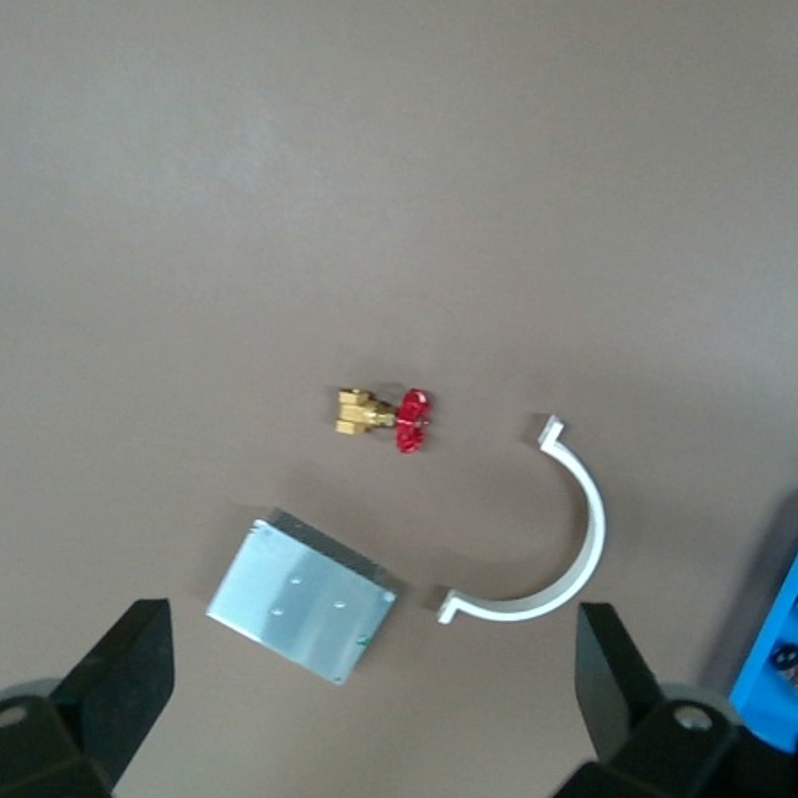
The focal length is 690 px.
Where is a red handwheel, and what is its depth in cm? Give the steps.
Pixel: (414, 412)
Edges: (413, 389), (413, 451)
Size in pixels = 451 - 389 = 62 px
Physical size ~ 4.9 cm
Depth = focal length * physical size / size in pixels = 690 * 4.9 / 62 = 54.5 cm
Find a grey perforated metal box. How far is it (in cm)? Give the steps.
Pixel: (302, 594)
Edges: (236, 558), (375, 633)
Size in pixels = sqrt((375 - 236)**2 + (633 - 558)**2) = 158 px
Physical size ~ 13.1 cm
Depth = focal length * physical size / size in pixels = 690 * 13.1 / 158 = 57.2 cm
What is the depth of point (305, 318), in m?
0.568
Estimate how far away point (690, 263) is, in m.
0.547
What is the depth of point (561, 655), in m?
0.606
